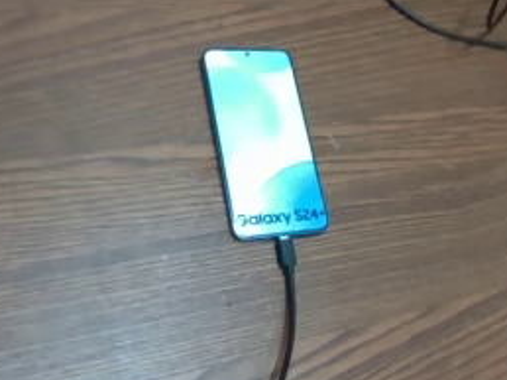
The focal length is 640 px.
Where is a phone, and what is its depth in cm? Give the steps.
Position in the image: (274, 193)
Opposite edges: (216, 150), (307, 133)
Apparent size = sqrt((307 - 216)**2 + (150 - 133)**2) = 93 px
Real size ~ 7.5 cm
Distance from the camera = focal length * real size / apparent size = 640 * 7.5 / 93 = 51.6 cm
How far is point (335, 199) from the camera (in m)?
0.501
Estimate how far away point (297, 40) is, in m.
0.547
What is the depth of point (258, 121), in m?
0.495
